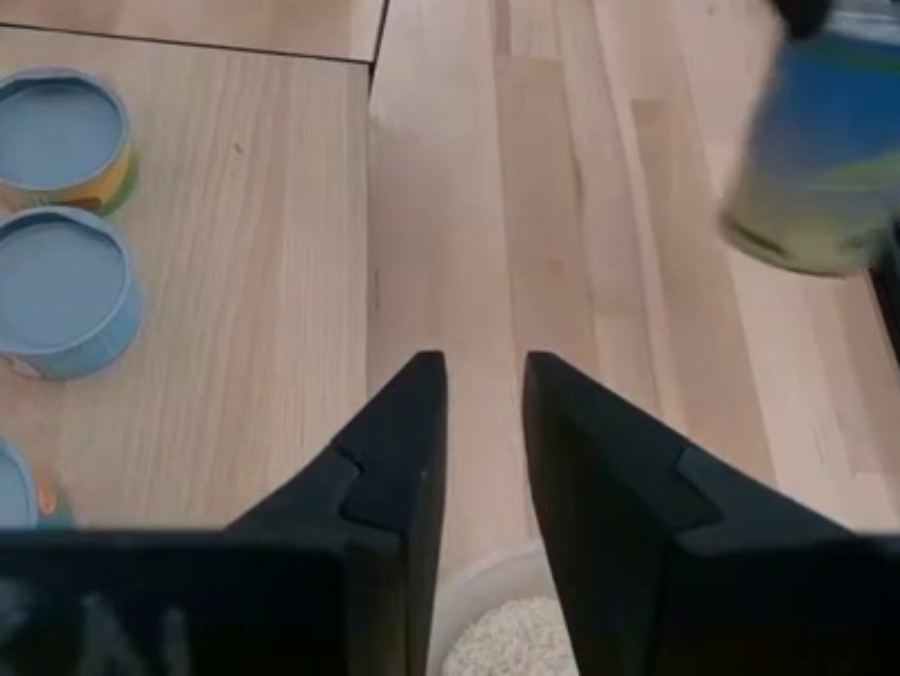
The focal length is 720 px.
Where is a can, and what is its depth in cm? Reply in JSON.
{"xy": [861, 80], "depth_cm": 26.5}
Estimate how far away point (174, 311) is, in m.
0.316
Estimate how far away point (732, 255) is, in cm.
44.3
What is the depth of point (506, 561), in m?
0.339
